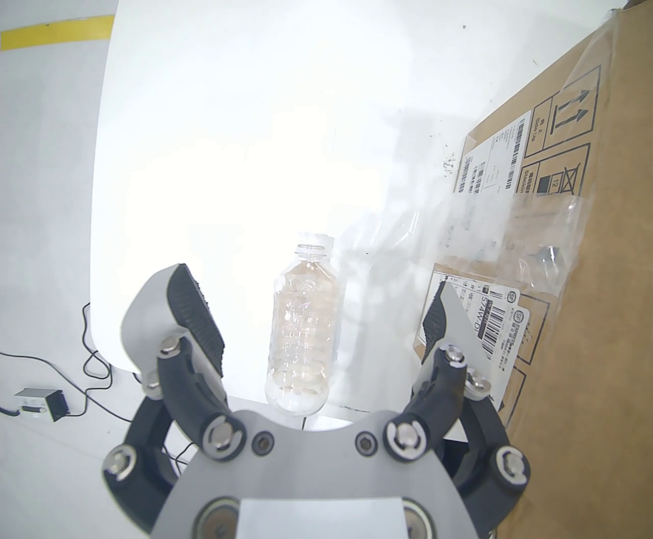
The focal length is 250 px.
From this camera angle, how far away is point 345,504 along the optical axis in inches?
1.85

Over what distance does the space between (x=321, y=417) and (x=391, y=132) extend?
342mm

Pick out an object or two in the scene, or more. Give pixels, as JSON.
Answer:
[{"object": "clear bottle", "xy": [303, 326]}]

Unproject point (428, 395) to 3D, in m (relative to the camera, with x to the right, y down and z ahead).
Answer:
(0.035, 0.038, 0.074)

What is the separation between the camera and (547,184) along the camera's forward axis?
0.124 metres

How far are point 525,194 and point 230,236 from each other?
26.4cm

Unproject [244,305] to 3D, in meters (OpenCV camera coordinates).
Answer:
(-0.086, 0.040, 0.290)

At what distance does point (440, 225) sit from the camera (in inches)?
10.27

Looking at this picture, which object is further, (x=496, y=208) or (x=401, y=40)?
(x=401, y=40)

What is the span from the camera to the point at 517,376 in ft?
0.411

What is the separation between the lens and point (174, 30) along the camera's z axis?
0.241 metres

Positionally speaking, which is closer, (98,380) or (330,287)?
(330,287)

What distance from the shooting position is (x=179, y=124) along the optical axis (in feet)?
0.851

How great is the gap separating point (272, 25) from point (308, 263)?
24.9 centimetres

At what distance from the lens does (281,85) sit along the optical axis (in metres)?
0.246

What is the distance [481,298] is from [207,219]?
0.906 ft

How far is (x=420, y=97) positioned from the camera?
239mm

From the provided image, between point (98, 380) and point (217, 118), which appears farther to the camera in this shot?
point (98, 380)
